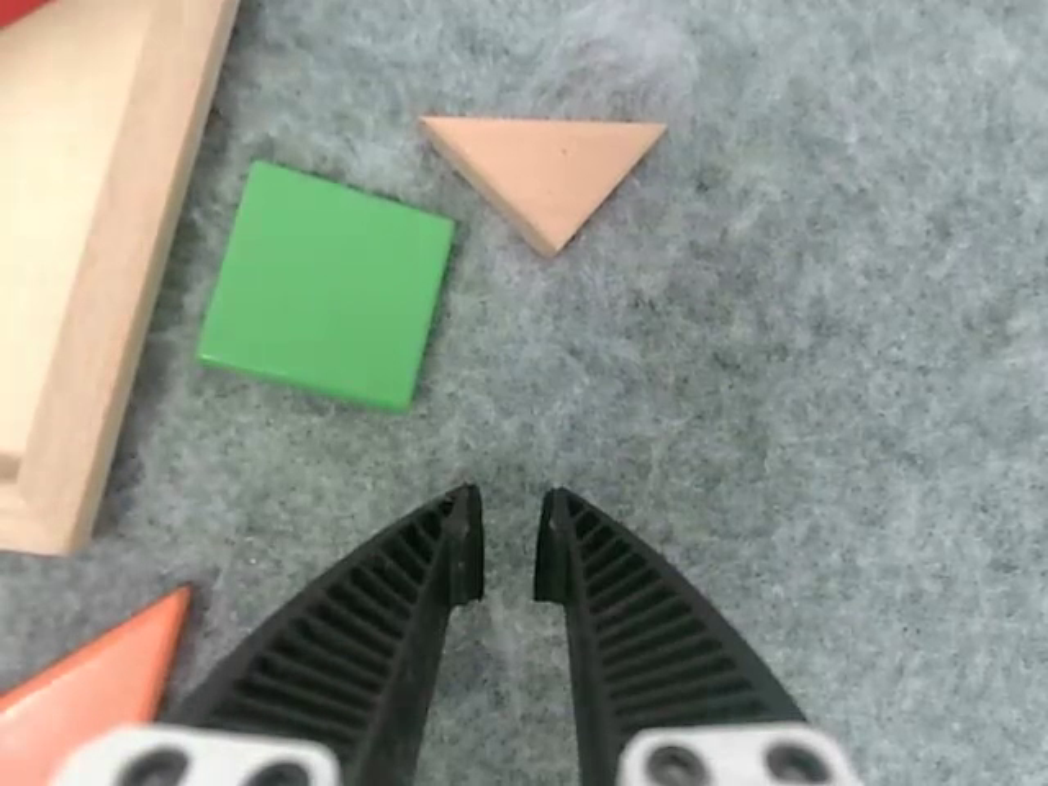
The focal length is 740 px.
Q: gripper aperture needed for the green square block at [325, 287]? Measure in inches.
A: 1.3 inches
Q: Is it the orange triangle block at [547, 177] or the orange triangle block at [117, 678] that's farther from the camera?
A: the orange triangle block at [547, 177]
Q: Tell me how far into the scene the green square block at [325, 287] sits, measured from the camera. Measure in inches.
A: 4.7 inches
